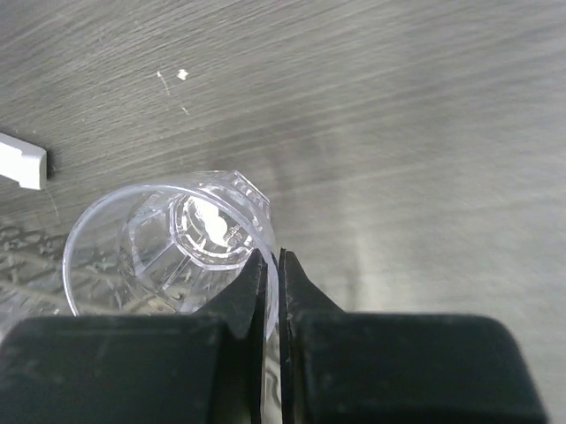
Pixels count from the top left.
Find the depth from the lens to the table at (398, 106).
205 mm.
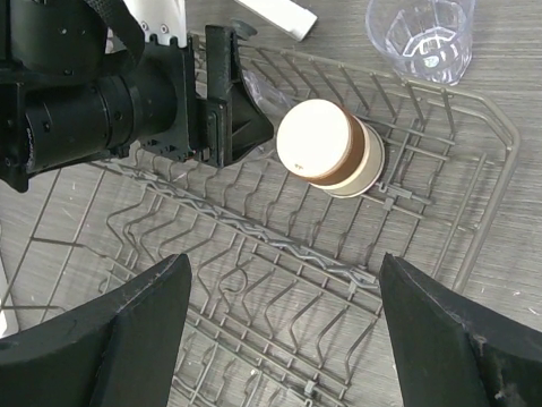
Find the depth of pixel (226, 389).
459 mm.
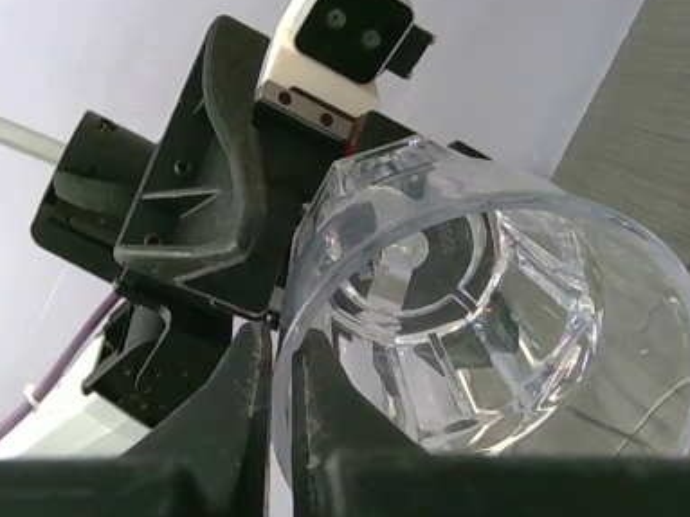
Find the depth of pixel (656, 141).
625 mm.
